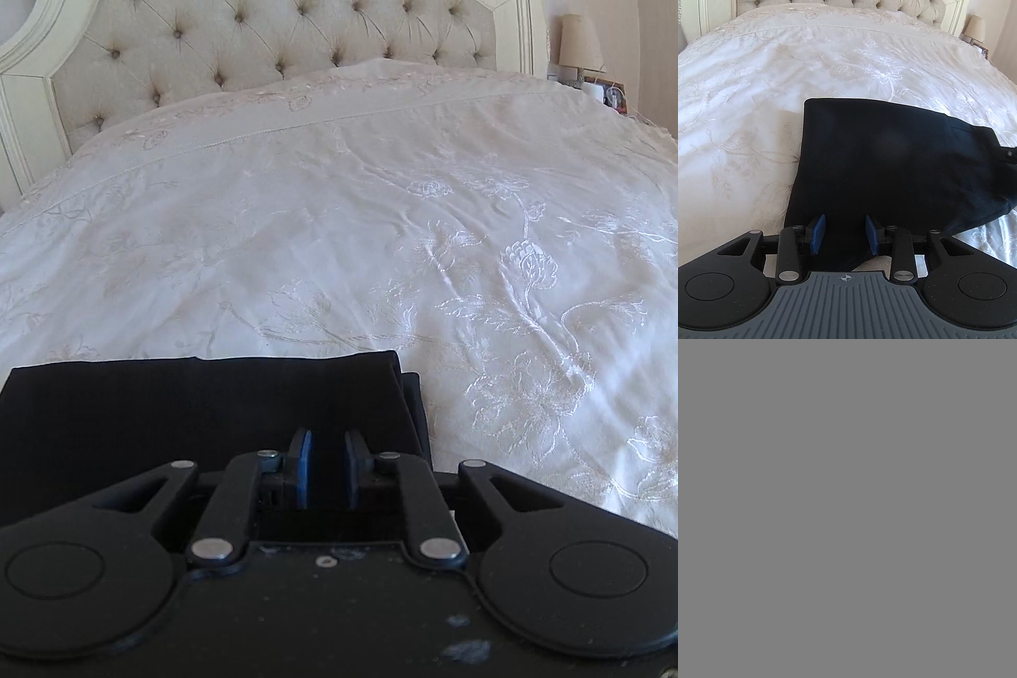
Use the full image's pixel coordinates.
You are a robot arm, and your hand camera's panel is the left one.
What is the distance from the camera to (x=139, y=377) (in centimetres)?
20.5

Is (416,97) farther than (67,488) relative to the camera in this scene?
Yes

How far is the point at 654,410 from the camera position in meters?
0.181

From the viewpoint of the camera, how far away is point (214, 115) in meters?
0.591

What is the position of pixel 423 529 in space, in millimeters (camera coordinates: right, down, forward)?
(15, 33, 61)

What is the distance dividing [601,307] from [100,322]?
417 mm

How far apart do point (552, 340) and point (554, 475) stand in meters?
0.103

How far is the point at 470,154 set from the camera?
507 mm

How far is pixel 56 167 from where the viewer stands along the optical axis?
783mm

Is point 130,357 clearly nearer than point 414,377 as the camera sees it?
No

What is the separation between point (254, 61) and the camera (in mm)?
805

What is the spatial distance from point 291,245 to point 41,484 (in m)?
0.274

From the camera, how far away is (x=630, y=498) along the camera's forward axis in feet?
0.483

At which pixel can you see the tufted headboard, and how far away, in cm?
(266, 58), 80.8 cm

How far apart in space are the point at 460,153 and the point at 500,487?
553mm

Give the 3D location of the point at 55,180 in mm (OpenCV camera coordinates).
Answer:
(-535, -303, 551)

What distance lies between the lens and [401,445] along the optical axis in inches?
6.21
